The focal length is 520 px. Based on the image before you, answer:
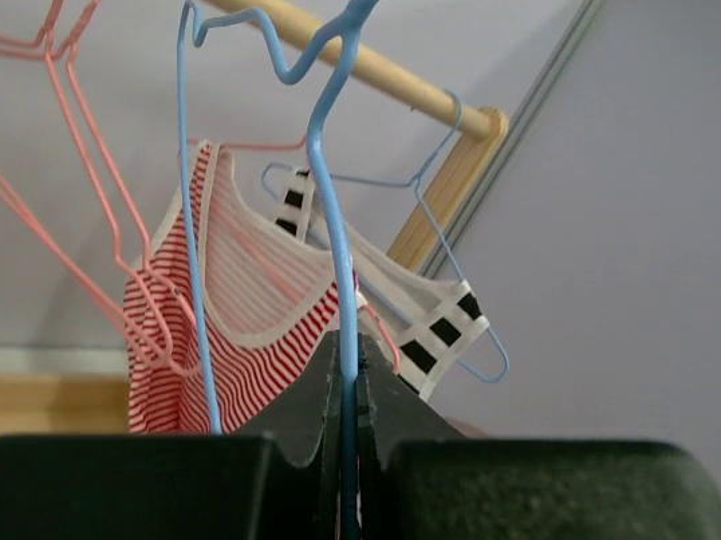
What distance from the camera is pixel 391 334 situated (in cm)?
57.5

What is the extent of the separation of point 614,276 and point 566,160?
0.775 feet

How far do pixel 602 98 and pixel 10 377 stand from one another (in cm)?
100.7

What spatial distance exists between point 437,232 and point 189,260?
0.292 meters

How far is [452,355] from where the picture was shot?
0.535 m

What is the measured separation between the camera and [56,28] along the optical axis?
55.5 centimetres

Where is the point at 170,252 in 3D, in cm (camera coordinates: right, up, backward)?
(-21.1, 1.9, -58.0)

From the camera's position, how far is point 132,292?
58.3cm

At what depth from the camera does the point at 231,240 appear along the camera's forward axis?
1.751 ft

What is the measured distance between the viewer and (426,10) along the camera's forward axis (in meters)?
0.788

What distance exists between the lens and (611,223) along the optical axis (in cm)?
89.0

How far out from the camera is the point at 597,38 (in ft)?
3.100

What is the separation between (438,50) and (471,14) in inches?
2.94

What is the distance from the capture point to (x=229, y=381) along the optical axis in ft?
1.681

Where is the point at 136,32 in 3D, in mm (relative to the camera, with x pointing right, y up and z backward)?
(-258, 273, -601)

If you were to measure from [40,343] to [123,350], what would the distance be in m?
0.123

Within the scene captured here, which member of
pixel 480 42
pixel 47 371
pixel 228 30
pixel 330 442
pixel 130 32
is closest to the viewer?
pixel 330 442

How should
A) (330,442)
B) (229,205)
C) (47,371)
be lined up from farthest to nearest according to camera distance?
(47,371)
(229,205)
(330,442)

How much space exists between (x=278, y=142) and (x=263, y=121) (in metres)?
0.043

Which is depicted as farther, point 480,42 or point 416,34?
point 480,42

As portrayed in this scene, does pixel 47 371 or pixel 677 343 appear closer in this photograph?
pixel 47 371

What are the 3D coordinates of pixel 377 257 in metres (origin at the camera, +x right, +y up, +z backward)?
(0.019, 0.014, -0.599)
